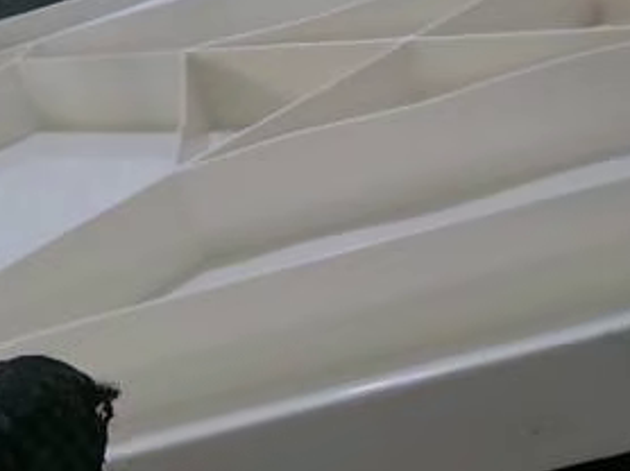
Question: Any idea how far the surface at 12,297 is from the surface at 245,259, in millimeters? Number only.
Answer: 63

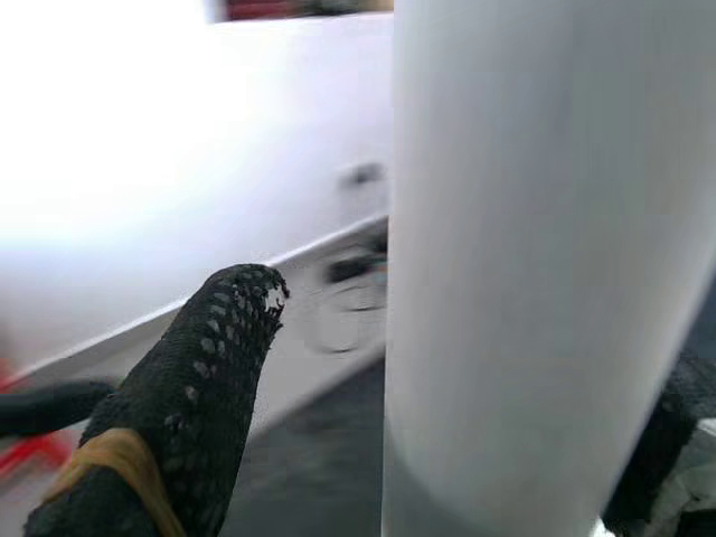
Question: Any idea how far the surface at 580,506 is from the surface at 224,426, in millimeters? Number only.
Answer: 52

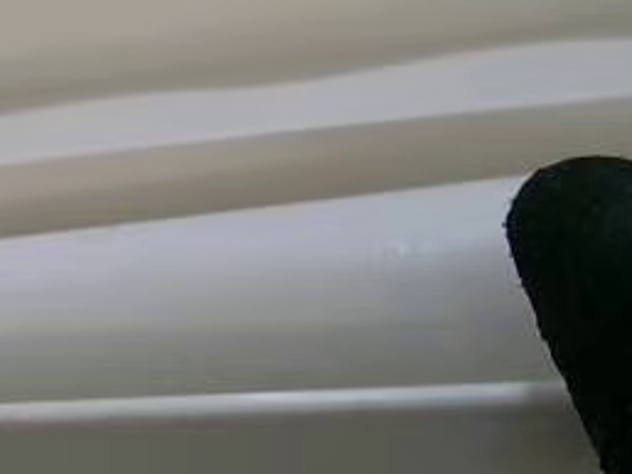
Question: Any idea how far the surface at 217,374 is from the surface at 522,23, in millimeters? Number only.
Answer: 93

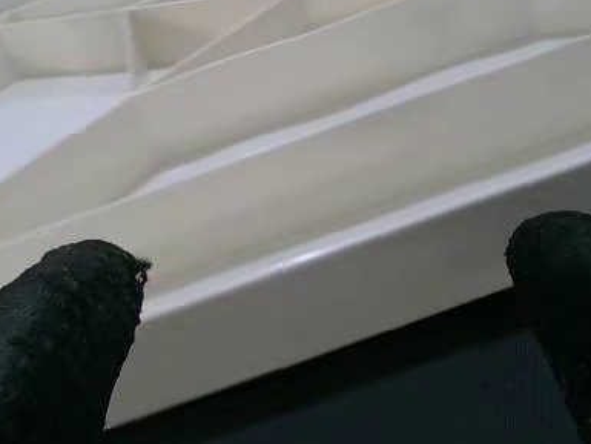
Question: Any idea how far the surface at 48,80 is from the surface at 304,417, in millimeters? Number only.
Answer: 240

